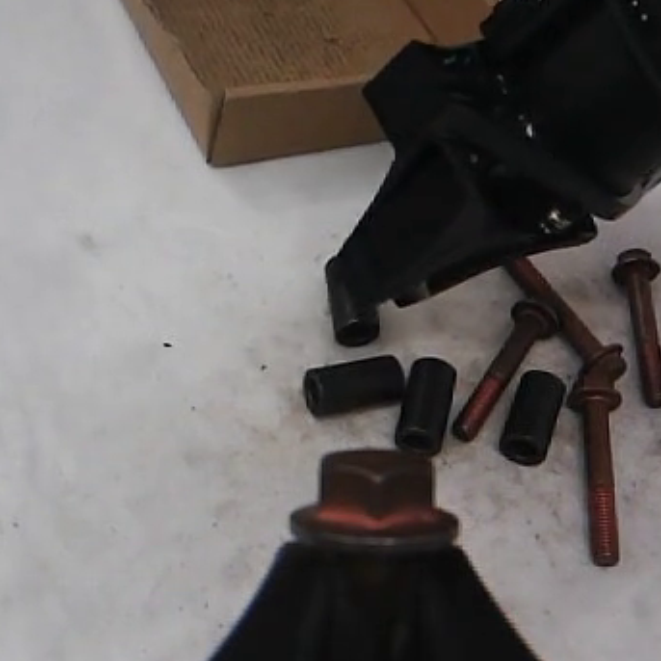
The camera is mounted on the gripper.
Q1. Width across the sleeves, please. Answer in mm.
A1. 17 millimetres

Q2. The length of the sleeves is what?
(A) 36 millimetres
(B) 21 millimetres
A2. (A)

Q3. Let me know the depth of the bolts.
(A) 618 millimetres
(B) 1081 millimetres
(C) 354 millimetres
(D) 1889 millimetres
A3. (C)

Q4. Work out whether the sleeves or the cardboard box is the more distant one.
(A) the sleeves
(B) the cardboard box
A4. (B)

